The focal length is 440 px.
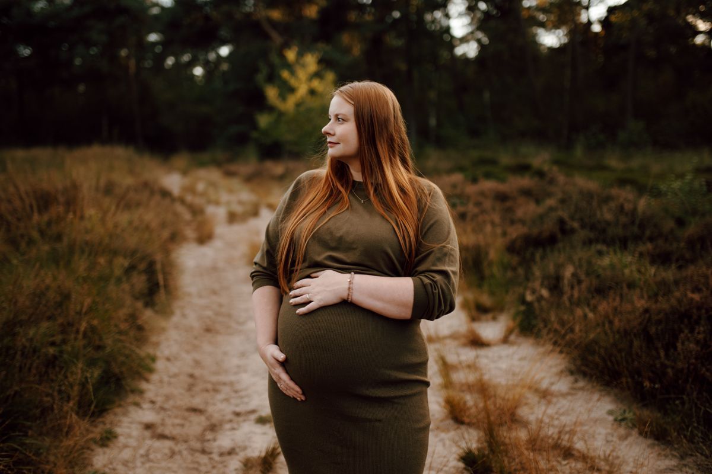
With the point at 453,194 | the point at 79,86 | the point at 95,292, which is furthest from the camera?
the point at 79,86

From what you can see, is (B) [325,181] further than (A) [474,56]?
No

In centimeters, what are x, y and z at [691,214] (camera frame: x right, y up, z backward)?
(384, 26, -506)

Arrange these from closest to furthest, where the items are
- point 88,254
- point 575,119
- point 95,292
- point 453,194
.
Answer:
point 95,292, point 88,254, point 453,194, point 575,119

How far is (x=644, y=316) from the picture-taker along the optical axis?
3.32 meters

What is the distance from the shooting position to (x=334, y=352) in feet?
5.47

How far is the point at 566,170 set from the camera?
938 centimetres

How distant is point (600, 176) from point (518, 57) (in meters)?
21.7

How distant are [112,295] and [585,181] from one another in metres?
6.51

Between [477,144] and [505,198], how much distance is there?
50.3 ft

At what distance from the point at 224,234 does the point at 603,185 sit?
6.40 meters

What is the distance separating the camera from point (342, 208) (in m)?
1.85

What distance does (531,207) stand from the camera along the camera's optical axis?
6.46 meters

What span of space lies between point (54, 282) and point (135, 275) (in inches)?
45.2

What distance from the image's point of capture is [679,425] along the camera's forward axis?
2.67 meters

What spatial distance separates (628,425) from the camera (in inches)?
113

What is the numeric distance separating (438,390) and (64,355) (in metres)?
2.69

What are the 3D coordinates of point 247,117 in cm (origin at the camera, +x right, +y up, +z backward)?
(-616, 677, -2500)

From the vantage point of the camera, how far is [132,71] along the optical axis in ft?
77.8

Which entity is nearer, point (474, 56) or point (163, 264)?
point (163, 264)

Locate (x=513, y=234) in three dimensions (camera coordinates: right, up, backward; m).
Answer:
(2.06, 0.03, -5.77)

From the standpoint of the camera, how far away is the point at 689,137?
56.5 ft
